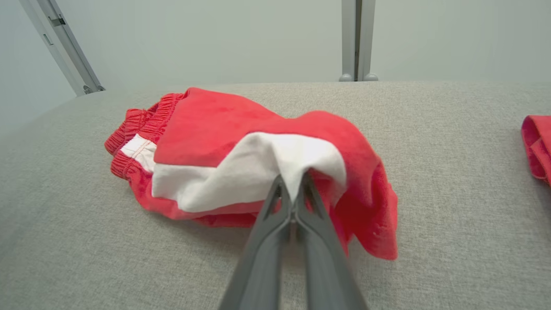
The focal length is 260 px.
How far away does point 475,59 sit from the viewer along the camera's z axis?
0.626 meters

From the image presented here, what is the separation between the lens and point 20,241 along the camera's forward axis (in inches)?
9.38

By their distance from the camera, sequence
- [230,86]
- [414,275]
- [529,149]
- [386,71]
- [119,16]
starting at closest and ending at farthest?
1. [414,275]
2. [529,149]
3. [230,86]
4. [386,71]
5. [119,16]

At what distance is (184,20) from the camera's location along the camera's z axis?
2.657ft

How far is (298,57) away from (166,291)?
726mm

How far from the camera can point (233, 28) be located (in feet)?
2.562

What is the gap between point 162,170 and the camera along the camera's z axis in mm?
182

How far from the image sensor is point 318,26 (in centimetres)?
70.8

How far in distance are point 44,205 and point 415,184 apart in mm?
363

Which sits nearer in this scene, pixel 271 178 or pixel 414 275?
pixel 271 178

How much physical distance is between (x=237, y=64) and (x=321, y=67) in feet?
0.896

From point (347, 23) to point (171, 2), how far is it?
0.526 m

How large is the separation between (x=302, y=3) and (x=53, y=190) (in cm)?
67.4

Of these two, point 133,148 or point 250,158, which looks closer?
point 250,158

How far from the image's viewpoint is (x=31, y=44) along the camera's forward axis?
2.629 feet

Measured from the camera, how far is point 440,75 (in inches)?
26.44

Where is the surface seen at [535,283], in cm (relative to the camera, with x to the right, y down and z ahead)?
(15.2, 7.5, 13.9)

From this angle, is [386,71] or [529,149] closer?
[529,149]

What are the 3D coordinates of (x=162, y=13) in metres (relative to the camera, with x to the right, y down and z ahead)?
(-0.351, -0.441, 0.815)

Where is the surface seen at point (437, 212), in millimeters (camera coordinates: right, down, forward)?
(119, 42, 185)

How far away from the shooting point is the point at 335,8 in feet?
2.191

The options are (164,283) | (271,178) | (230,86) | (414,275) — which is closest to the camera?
(271,178)

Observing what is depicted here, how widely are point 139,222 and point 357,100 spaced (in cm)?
28.4
